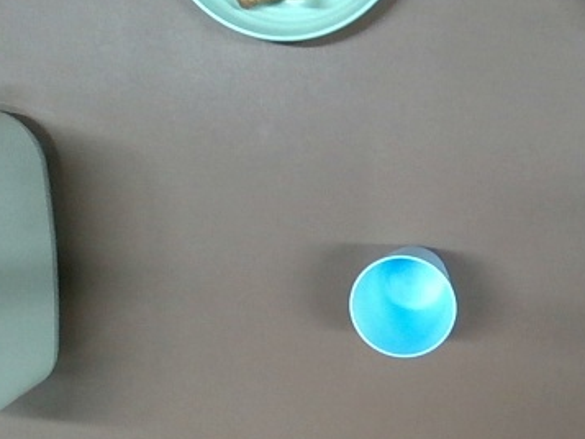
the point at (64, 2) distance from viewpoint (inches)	22.1
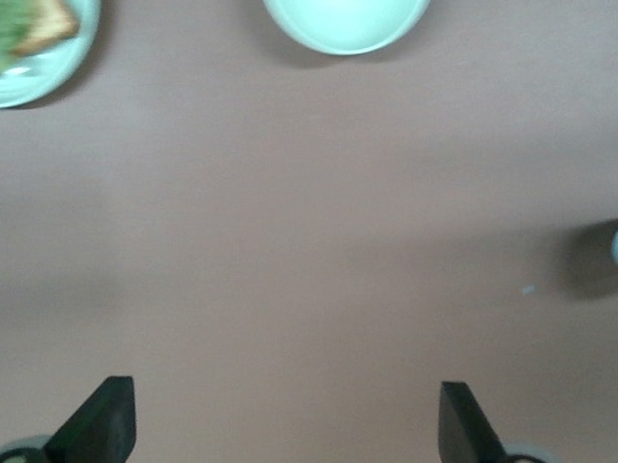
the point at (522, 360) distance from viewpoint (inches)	21.1
